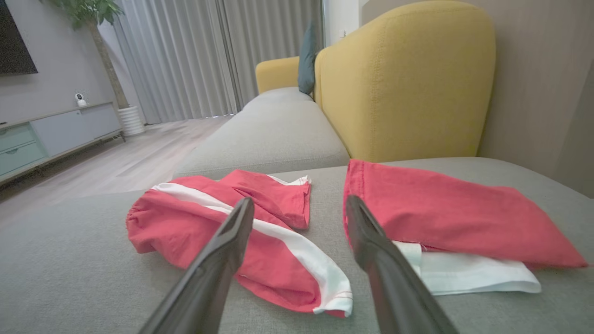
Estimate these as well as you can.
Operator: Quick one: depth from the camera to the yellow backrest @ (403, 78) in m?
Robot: 0.51 m
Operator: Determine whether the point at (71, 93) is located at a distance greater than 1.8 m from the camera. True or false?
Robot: true
